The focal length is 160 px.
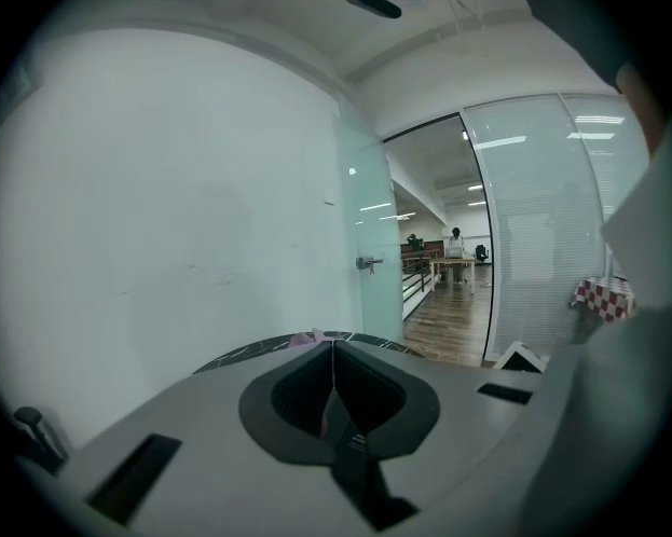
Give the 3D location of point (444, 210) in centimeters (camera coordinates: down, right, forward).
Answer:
(-179.9, 343.2, 441.0)

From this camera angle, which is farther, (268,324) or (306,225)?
(306,225)

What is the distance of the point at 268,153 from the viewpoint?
0.685 metres

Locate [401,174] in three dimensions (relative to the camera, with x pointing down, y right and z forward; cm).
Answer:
(-160.6, 112.8, 243.1)

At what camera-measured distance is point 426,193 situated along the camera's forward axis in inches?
139.81

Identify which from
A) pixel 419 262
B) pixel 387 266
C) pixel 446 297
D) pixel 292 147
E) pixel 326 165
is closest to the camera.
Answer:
pixel 292 147

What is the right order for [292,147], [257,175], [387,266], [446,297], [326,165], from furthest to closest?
[446,297] > [387,266] > [326,165] > [292,147] > [257,175]

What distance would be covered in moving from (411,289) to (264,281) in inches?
128.70

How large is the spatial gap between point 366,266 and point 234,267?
0.724 meters

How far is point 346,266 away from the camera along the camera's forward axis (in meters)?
1.147

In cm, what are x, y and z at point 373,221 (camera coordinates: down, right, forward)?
(-37.0, 29.8, 123.7)

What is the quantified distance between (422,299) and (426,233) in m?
2.266

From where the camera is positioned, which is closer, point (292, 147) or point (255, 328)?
point (255, 328)

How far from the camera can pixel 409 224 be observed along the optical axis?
14.347ft

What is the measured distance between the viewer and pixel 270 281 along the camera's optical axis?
72.7 cm

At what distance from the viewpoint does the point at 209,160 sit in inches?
19.33

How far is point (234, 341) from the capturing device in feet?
1.941

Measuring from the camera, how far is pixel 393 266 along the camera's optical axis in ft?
4.708

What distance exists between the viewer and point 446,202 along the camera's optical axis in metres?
4.364

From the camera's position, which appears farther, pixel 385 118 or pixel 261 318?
pixel 385 118

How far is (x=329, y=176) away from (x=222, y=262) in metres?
0.853

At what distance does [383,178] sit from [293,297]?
54.70 inches

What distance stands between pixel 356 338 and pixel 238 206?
74.7 cm
